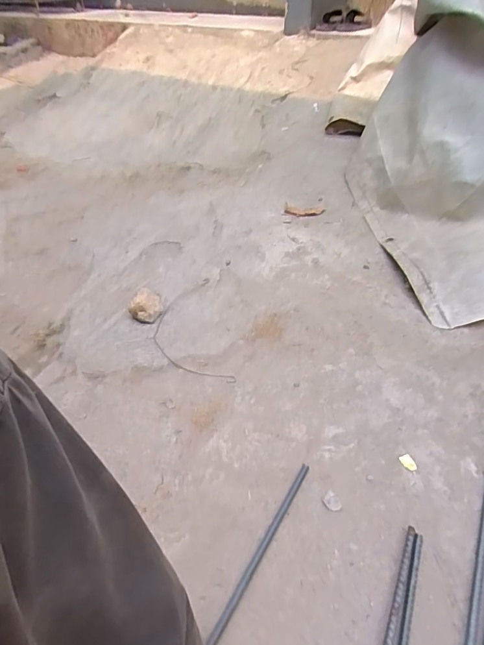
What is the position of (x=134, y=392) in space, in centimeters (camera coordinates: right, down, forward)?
(-18.4, 12.1, 68.5)

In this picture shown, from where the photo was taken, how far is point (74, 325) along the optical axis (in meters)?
0.798

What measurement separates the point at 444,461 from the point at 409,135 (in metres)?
0.905

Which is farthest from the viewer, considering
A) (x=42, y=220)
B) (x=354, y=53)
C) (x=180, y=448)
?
(x=354, y=53)

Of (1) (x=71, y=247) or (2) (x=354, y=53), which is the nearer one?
(1) (x=71, y=247)

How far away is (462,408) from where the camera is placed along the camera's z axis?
0.654 metres

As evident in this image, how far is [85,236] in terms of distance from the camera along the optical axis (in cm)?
118.3

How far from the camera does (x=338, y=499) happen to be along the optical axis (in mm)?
537

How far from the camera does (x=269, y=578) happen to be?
1.555 ft

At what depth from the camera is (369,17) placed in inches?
79.74

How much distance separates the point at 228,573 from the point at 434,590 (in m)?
0.241

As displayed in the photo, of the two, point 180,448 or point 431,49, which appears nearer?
point 180,448

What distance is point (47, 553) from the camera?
0.176 meters

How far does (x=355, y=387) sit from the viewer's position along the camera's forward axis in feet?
2.237

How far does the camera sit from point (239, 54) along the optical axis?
76.79 inches

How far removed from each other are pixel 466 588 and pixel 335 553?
15.1cm

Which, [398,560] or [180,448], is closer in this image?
[398,560]

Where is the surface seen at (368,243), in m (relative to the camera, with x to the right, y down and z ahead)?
(0.331, -0.206, 1.042)

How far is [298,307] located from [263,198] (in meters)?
0.559

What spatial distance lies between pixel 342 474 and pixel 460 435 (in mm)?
202

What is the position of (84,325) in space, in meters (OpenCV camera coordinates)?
(-0.312, 0.006, 0.792)

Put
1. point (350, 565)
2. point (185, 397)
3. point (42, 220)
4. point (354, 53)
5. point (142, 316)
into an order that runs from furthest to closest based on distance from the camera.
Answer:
point (354, 53)
point (42, 220)
point (142, 316)
point (185, 397)
point (350, 565)

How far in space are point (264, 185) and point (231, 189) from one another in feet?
0.379
